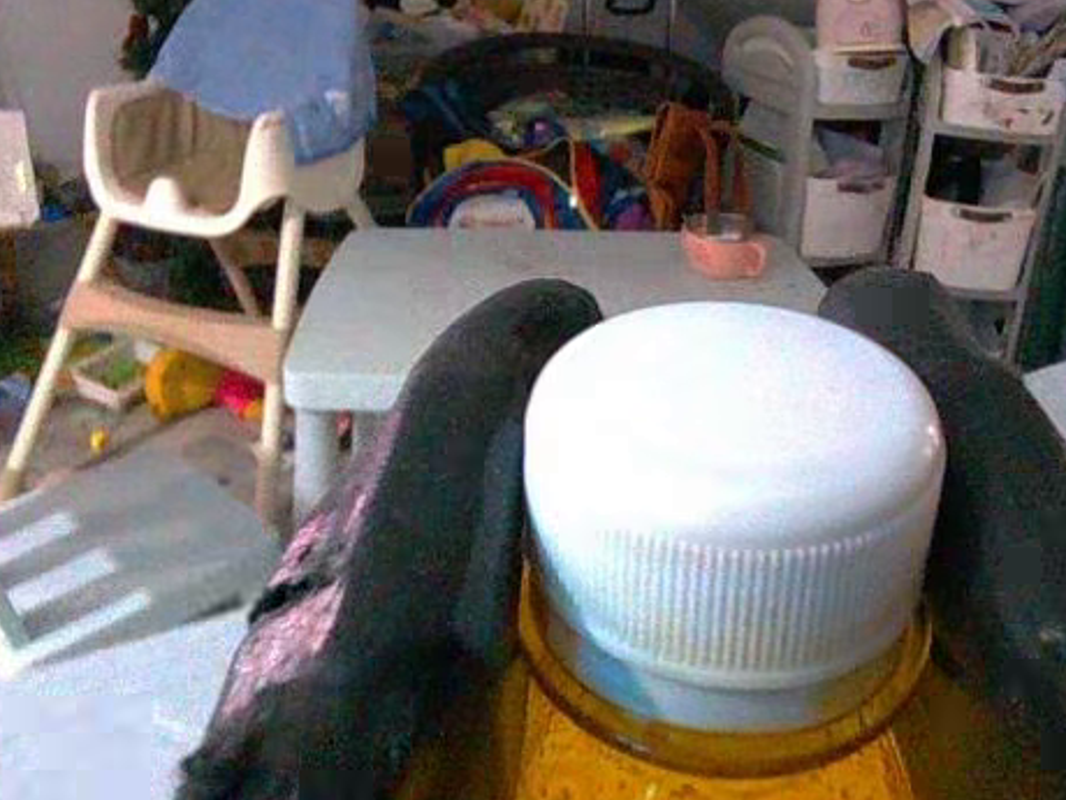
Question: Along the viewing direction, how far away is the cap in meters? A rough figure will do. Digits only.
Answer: 0.06

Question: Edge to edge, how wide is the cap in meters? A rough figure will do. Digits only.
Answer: 0.03

